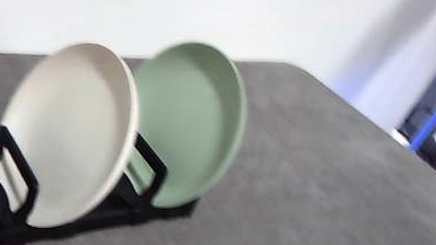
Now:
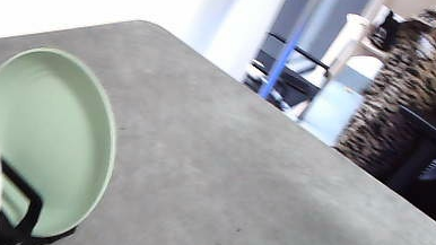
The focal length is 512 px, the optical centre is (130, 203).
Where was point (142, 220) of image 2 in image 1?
[257, 222]
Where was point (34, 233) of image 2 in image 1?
[153, 202]
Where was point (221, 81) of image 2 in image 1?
[361, 125]
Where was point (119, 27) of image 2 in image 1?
[263, 66]
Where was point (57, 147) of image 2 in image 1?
[188, 129]
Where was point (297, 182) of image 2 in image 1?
[432, 225]
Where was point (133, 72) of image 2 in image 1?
[271, 102]
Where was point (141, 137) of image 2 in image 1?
[269, 154]
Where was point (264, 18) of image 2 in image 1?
[418, 84]
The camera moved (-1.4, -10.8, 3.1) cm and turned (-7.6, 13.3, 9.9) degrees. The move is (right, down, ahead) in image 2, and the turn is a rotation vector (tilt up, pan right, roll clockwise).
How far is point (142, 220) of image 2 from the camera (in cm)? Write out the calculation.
In image 1: (257, 222)
Lens distortion: small
Corrected for the turn = (257, 222) rotated by (7.6, -13.3, -9.9) degrees = (132, 143)
Disparity in y = 143 - 220 = -77 px
Pixels from centre = 143 - 203 = -60 px
Depth = (focal length * move down - pixels from centre * move ahead) / disparity = (512 * (-10.8) - (-60) * 3.1) / (-77) = (-5529.6 - (-186)) / (-77) = -5343.6 / (-77) = 69.4 cm
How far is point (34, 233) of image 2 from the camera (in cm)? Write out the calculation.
In image 1: (153, 202)
Lens distortion: small
Corrected for the turn = (153, 202) rotated by (7.6, -13.3, -9.9) degrees = (27, 140)
Disparity in y = 140 - 233 = -93 px
Pixels from centre = 140 - 203 = -63 px
Depth = (focal length * move down - pixels from centre * move ahead) / disparity = (512 * (-10.8) - (-63) * 3.1) / (-93) = (-5529.6 - (-195.3)) / (-93) = -5334.3 / (-93) = 57.4 cm
